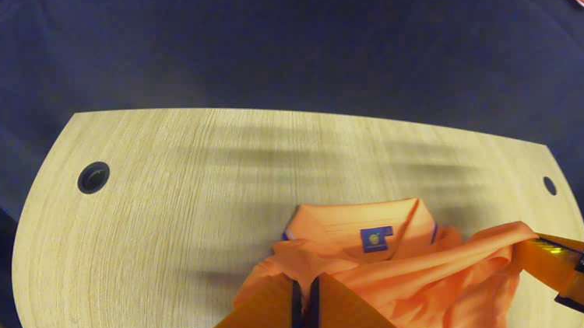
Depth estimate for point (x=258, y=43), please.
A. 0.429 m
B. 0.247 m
B
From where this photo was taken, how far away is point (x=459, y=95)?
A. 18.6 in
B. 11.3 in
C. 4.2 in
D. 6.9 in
B
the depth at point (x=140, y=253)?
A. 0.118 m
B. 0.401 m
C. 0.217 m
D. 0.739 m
C
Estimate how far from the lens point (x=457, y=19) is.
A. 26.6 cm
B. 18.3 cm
B
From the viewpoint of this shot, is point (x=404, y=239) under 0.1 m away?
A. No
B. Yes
A
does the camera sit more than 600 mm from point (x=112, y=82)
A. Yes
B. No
B
